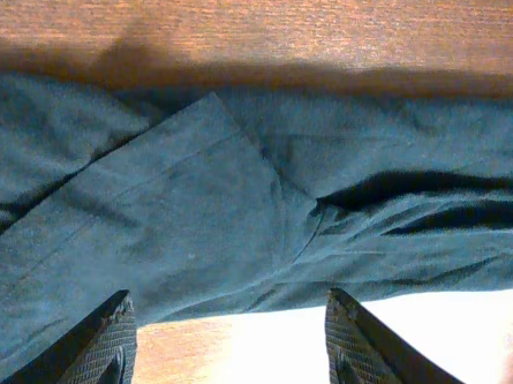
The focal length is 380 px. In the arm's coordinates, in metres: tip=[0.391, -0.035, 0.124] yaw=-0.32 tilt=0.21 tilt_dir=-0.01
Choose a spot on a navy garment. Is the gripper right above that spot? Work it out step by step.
Navy garment: at (227, 200)
Where the gripper would land: (191, 170)
Error right in the picture ≈ 0.018 m
Error up in the picture ≈ -0.017 m
Picture right, in the arm's axes = (cos(yaw), sin(yaw)) = (cos(-0.32), sin(-0.32)) = (0.949, -0.315)
Picture up, in the arm's axes = (-sin(yaw), cos(yaw)) = (0.315, 0.949)
Move = error right * picture right + error up * picture up = 0.018 * (0.949, -0.315) + (-0.017) * (0.315, 0.949) = (0.012, -0.022) m
Goal = tip + move = (0.391, -0.035) + (0.012, -0.022) = (0.403, -0.057) m
Distance to move = sqrt(0.012^2 + (-0.022)^2) = 0.025 m
Lined up (within 0.02 m)? 0.025 >= 0.02, so no
